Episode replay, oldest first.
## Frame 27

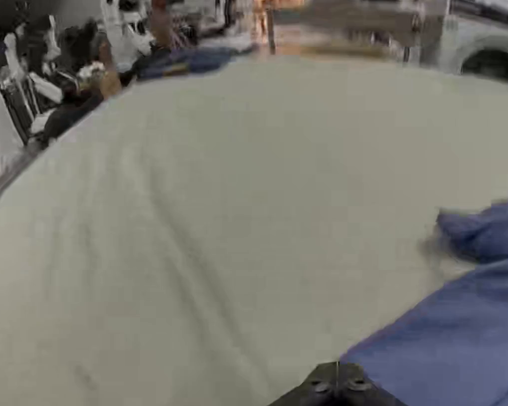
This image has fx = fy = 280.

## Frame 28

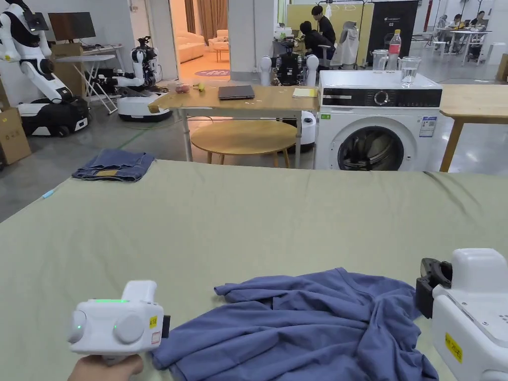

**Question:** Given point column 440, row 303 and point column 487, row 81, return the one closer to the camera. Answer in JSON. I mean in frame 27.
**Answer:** {"result": "point column 440, row 303"}

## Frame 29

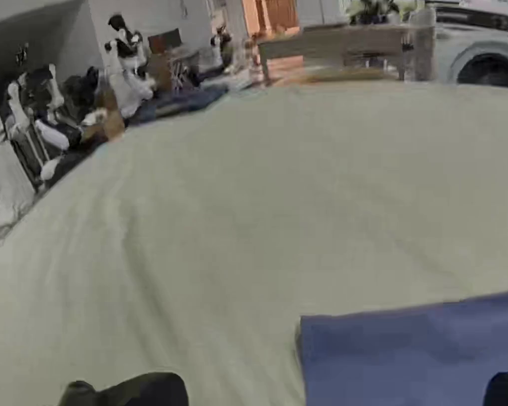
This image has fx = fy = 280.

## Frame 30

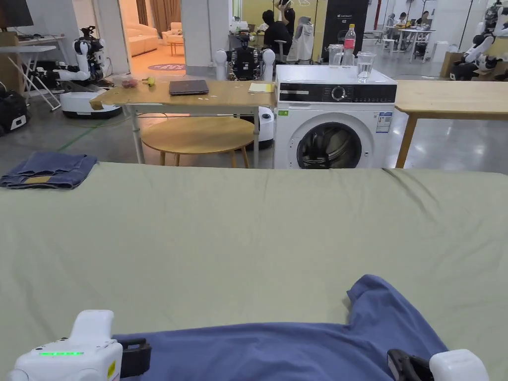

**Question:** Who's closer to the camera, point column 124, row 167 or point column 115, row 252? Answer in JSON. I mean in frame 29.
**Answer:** {"result": "point column 115, row 252"}

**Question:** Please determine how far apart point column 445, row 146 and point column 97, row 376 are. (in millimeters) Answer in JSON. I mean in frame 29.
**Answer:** {"result_mm": 475}

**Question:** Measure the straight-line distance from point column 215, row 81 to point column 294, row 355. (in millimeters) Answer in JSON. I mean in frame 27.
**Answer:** {"result_mm": 604}

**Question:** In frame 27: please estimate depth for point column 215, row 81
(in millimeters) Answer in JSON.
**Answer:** {"result_mm": 625}

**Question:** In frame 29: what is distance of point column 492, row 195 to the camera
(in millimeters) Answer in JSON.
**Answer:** {"result_mm": 225}

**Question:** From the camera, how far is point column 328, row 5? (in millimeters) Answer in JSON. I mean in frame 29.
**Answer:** {"result_mm": 4822}

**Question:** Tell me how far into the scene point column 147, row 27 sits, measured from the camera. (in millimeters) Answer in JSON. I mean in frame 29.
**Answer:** {"result_mm": 4492}

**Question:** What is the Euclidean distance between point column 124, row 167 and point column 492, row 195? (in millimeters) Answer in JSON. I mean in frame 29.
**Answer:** {"result_mm": 605}

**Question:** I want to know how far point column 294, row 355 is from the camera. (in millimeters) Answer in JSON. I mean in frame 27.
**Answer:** {"result_mm": 171}

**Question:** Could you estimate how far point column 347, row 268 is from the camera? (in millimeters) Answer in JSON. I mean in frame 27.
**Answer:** {"result_mm": 215}

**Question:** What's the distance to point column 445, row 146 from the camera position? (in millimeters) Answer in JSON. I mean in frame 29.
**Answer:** {"result_mm": 330}

